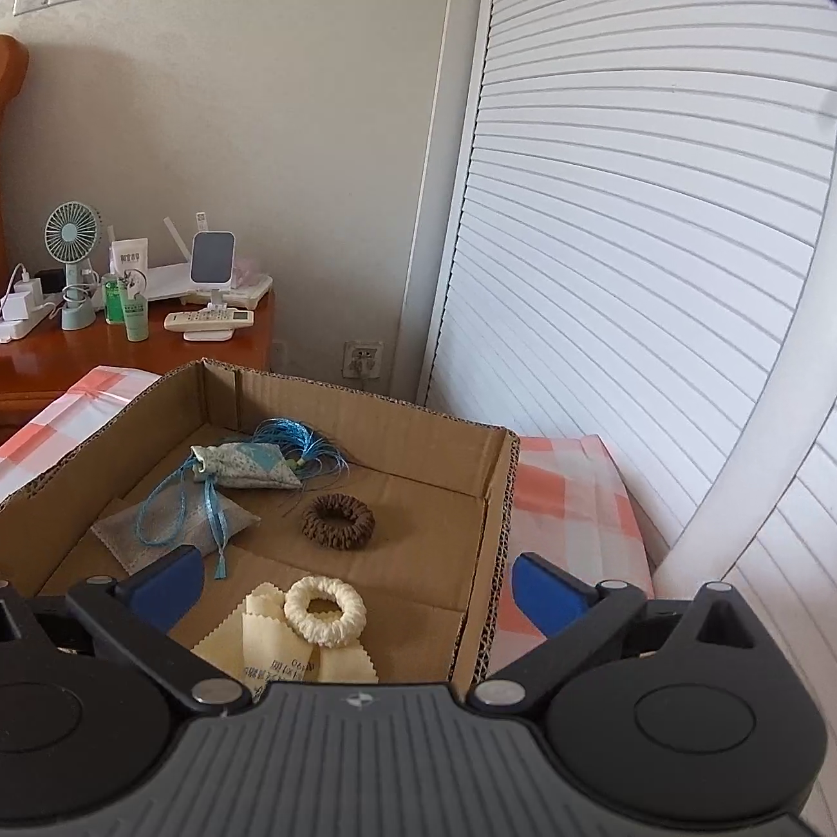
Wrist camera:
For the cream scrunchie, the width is 0.042 meters.
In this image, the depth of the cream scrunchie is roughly 0.219 meters.
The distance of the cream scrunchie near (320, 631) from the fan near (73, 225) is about 0.725 meters.
